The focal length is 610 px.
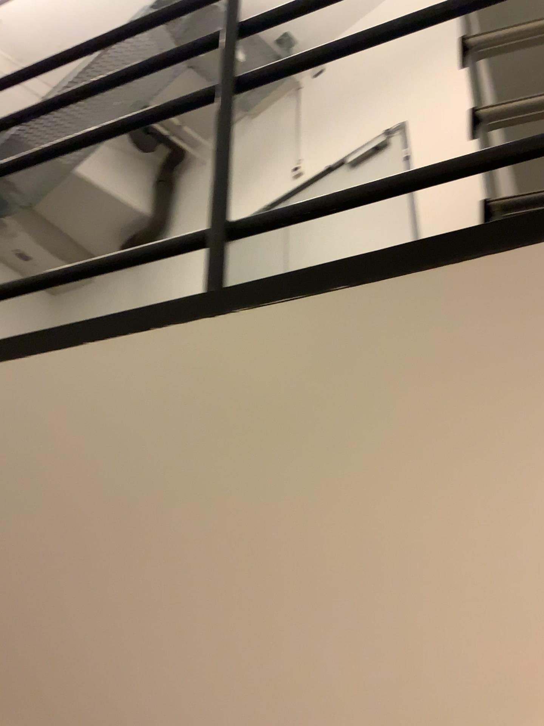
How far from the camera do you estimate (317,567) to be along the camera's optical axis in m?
0.69

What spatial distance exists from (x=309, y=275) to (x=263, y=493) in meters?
0.33

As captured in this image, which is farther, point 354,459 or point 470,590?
point 354,459

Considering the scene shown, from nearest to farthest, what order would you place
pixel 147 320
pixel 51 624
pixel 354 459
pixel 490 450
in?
1. pixel 490 450
2. pixel 354 459
3. pixel 51 624
4. pixel 147 320

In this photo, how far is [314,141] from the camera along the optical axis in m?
4.26

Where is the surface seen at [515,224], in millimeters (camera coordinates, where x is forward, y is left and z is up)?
(883, -357, 191)

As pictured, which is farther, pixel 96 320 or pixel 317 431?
pixel 96 320

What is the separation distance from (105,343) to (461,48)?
39.7 inches

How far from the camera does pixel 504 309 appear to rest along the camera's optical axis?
0.74 meters

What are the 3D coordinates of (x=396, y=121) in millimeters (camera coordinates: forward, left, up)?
(3730, -774, 1436)

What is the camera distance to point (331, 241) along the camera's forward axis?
3672 mm

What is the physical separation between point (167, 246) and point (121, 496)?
475 mm

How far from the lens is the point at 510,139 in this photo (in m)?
1.19

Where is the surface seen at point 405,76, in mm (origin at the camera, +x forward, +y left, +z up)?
(3783, -838, 1739)

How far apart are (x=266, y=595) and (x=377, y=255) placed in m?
0.47

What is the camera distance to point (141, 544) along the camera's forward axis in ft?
2.59

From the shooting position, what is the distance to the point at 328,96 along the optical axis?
169 inches

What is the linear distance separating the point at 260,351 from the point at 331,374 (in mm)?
114

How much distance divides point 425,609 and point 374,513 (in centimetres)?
11

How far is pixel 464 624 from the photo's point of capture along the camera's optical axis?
0.60m

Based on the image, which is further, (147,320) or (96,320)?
(96,320)

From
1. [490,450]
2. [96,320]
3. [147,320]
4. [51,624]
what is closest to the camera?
[490,450]

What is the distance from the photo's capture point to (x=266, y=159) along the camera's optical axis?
15.2 ft
